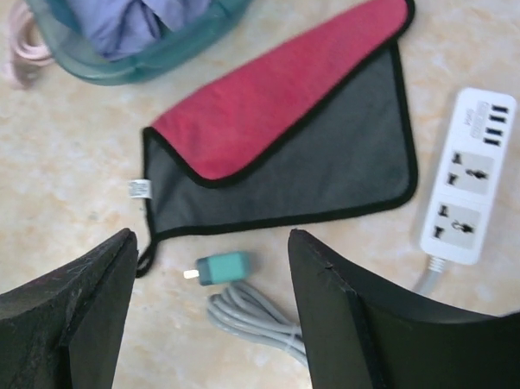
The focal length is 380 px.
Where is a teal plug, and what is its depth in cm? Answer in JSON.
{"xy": [223, 268], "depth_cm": 35.6}
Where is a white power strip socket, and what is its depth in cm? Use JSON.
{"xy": [469, 174], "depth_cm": 33.5}
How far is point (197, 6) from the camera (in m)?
0.420
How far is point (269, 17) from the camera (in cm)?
43.6
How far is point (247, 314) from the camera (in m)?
0.358
